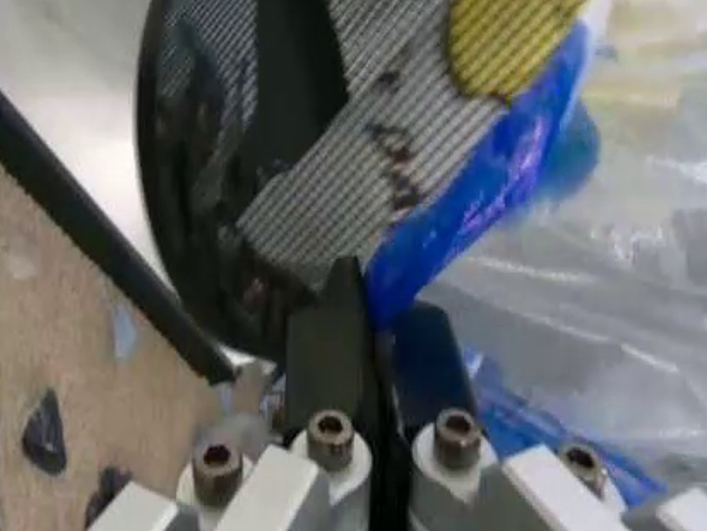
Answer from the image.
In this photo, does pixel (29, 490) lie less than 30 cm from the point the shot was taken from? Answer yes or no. no
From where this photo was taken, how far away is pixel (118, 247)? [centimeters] about 61.2 cm
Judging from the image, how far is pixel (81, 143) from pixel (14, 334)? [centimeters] about 14.9 cm
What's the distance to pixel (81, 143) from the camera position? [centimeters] about 51.4 cm
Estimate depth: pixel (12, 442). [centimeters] about 46.6 cm
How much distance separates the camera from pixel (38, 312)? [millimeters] about 523 mm
